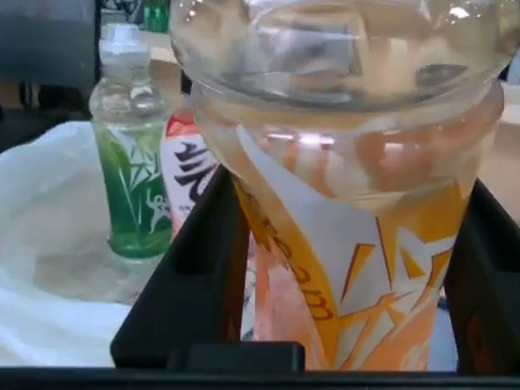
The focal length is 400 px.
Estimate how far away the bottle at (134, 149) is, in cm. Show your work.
True size ≈ 22.2 cm
Opposite edges: (116, 24), (150, 258)
Apparent size = √((150 - 116)² + (258 - 24)²) = 236 px
Depth = focal length × true size / apparent size = 400 × 22.2 / 236 = 37.6 cm
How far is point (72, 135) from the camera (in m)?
0.402
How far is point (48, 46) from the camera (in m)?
0.644
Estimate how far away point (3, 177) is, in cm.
35.4
